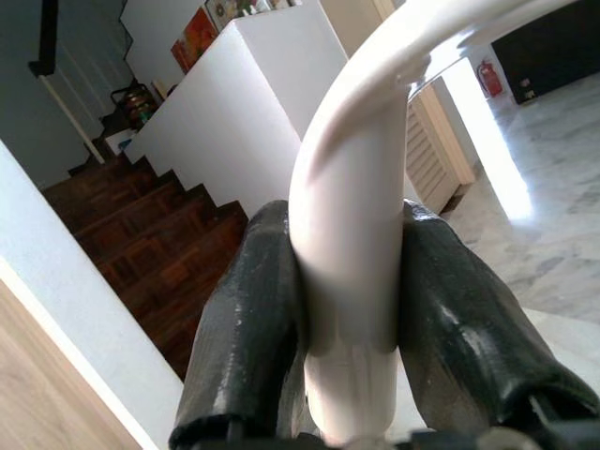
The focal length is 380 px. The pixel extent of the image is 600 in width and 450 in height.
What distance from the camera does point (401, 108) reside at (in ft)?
0.201

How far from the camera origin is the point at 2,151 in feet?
2.801

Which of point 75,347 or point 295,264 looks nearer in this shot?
point 295,264

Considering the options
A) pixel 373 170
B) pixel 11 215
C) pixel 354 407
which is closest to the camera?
pixel 373 170

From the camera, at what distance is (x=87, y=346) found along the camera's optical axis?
0.906 m

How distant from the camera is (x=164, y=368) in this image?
0.999 metres

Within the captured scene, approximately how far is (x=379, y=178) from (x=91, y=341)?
1042mm

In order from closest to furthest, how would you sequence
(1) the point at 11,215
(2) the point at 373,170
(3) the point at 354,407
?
1. (2) the point at 373,170
2. (3) the point at 354,407
3. (1) the point at 11,215

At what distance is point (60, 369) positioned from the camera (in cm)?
120.4

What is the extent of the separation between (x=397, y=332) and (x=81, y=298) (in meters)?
1.020

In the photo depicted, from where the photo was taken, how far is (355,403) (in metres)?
0.085

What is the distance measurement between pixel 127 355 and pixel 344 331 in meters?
1.038

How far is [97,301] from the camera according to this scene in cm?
93.4

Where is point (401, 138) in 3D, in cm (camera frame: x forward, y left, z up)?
(6.2, -1.7, 1.3)

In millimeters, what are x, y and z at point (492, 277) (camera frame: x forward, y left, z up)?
(63, -32, -10)

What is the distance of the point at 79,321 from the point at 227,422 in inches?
39.24

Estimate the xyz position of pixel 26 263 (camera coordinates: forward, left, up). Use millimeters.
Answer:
(867, 630, -105)

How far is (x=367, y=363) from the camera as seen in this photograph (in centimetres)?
7.9

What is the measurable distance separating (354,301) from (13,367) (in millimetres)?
1447

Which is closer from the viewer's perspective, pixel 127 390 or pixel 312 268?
pixel 312 268

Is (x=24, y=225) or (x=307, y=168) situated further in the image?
(x=24, y=225)

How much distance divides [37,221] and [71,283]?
166 mm

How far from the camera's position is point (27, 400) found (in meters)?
1.144
